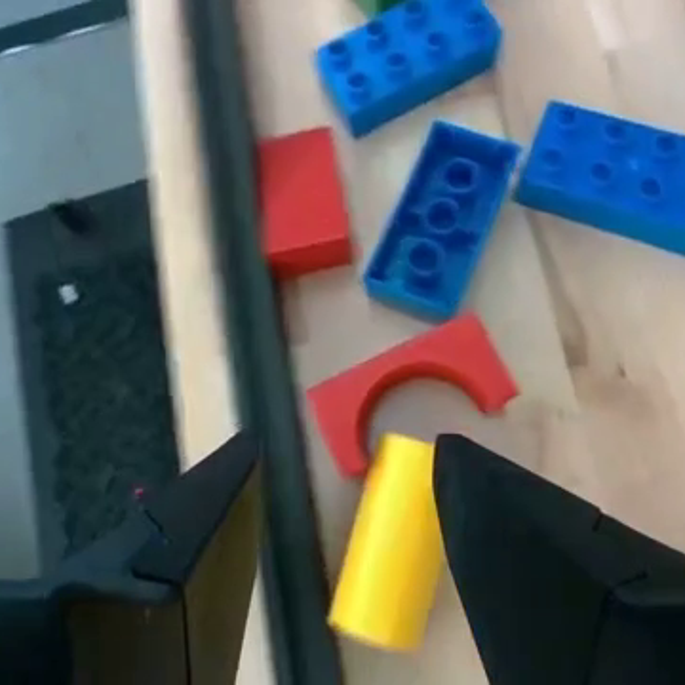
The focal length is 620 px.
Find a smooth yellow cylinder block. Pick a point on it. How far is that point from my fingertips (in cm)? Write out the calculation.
Where the fingertips would meet: at (349, 455), depth ≈ 11.0 cm
Smooth yellow cylinder block: at (394, 550), depth ≈ 18.3 cm
Forward = object depth − fingertip depth = 18.3 − 11.0 = 7.3 cm
Right of the fingertips ≈ 2.0 cm
Down from the fingertips ≈ 4.1 cm
Straight-line distance = √(forward² + right² + down²) = √(7.3² + 2.0² + 4.1²) = 8.6 cm
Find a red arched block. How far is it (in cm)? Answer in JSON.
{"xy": [450, 354], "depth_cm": 19.1}
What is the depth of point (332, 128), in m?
0.24
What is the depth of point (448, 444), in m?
0.10
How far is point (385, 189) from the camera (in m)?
0.24
